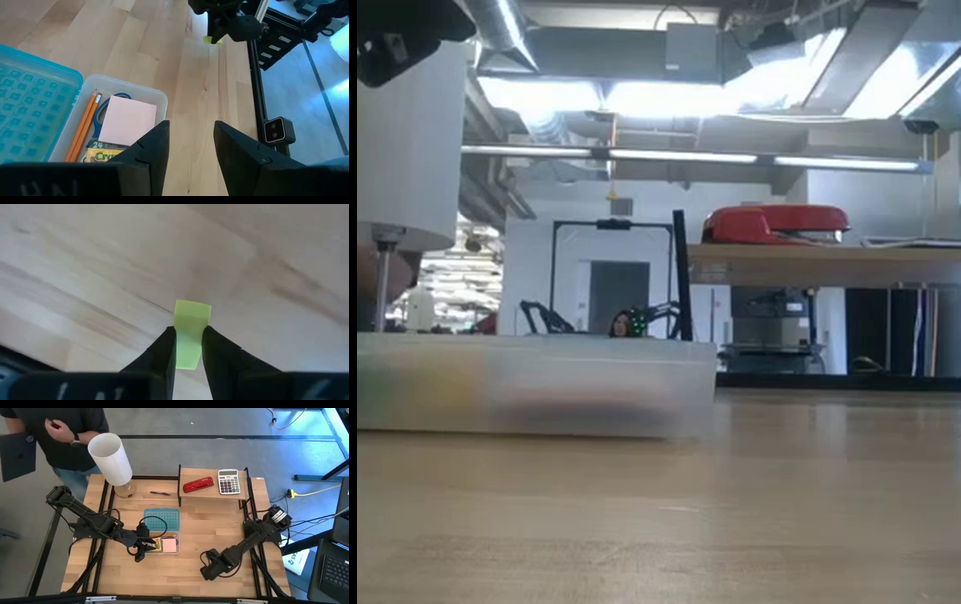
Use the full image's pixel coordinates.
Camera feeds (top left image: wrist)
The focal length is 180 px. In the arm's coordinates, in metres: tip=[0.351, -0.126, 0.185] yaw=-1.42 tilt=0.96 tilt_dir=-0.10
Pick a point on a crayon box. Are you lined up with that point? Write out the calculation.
Crayon box: at (101, 156)
Going straight down, the gripper lands at: (140, 177)
Error right in the picture ~ -0.058 m
Error up in the picture ~ 0.016 m
Picture right, in the arm's axes = (cos(yaw), sin(yaw)) = (cos(-1.42), sin(-1.42)) = (0.150, -0.989)
Picture up, in the arm's axes = (-sin(yaw), cos(yaw)) = (0.989, 0.150)
Move = error right * picture right + error up * picture up = -0.058 * (0.150, -0.989) + 0.016 * (0.989, 0.150) = (0.007, 0.060) m
Target = tip + move = (0.351, -0.126) + (0.007, 0.060) = (0.358, -0.066) m
Length of the move = sqrt(0.007**2 + 0.060**2) = 0.060 m
Lined up (within 0.02 m)? 0.060 >= 0.02, so no
